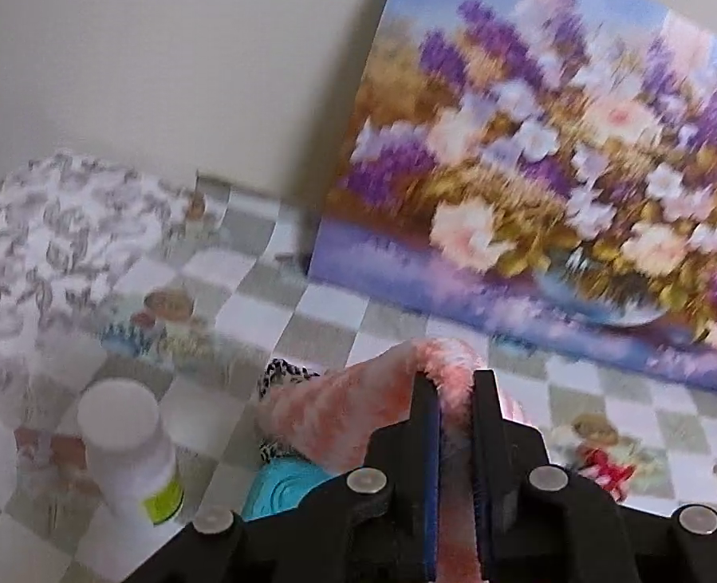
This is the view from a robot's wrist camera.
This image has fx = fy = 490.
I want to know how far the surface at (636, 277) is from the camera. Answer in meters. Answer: 0.466 m
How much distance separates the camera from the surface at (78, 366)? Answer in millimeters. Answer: 374 mm
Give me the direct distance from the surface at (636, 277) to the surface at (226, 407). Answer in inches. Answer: 16.9 in
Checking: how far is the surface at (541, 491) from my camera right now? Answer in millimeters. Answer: 72 mm
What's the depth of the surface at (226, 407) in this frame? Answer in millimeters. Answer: 383 mm
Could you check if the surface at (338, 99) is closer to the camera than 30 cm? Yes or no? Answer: no
